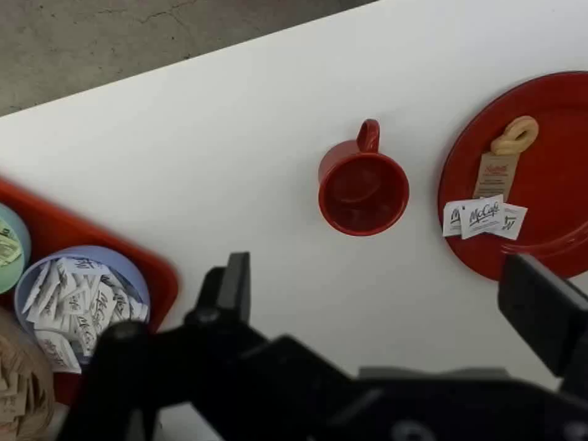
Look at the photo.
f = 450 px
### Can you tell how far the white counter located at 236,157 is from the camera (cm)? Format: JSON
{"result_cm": 53.2}

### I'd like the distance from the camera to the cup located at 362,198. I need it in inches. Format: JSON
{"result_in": 21.5}

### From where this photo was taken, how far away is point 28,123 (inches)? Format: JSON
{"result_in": 20.2}

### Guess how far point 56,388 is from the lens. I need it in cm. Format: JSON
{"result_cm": 64.7}

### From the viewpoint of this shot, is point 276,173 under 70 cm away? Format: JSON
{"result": true}

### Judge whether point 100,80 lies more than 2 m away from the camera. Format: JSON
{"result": false}

